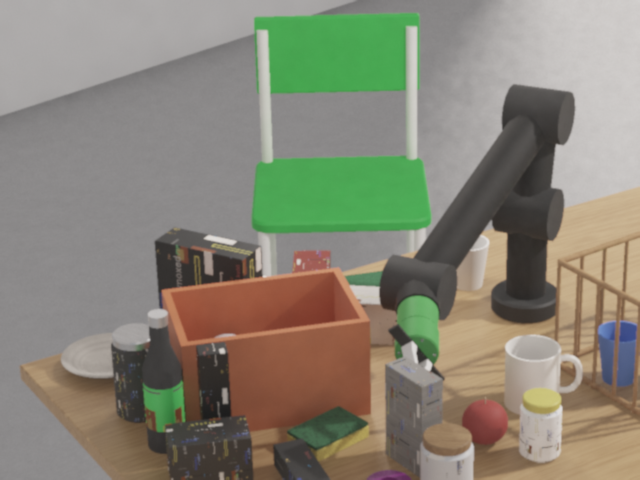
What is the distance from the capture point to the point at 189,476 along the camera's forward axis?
8.243 feet

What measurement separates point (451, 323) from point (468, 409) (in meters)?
0.398

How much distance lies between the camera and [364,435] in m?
2.636

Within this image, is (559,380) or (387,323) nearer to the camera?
(559,380)

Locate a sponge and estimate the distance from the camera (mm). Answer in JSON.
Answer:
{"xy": [330, 432], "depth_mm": 2609}

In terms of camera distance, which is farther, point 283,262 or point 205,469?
point 283,262

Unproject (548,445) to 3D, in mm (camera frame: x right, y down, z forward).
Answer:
(347, 312, 2549)

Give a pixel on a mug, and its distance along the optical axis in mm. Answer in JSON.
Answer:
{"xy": [534, 368], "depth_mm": 2653}

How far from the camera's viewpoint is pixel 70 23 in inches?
243.77

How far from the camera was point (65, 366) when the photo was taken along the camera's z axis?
2.839 metres

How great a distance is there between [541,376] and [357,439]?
0.310 metres

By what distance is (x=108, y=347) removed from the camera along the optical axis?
2922mm

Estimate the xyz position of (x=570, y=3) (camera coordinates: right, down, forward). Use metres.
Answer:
(1.069, -1.009, 7.155)

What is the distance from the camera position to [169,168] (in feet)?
18.347

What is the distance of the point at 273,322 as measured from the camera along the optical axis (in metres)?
2.813

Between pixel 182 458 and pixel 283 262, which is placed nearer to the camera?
pixel 182 458

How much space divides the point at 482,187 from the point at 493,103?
3308mm

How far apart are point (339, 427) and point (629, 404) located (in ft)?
1.554

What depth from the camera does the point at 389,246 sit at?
196.81 inches
